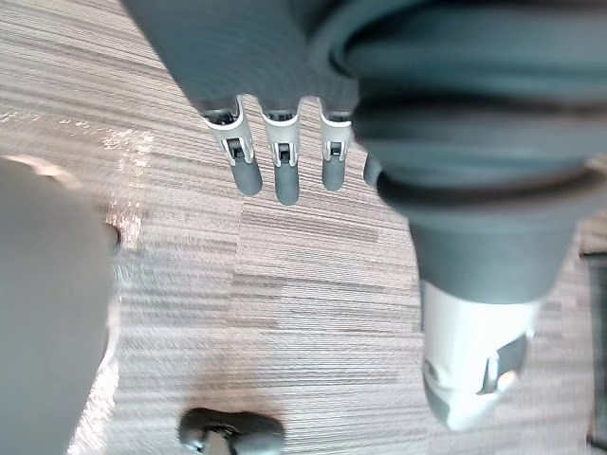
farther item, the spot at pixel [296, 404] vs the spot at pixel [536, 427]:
The spot at pixel [536, 427].
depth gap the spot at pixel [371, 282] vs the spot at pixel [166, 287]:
15 cm.
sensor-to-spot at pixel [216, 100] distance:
9 cm.
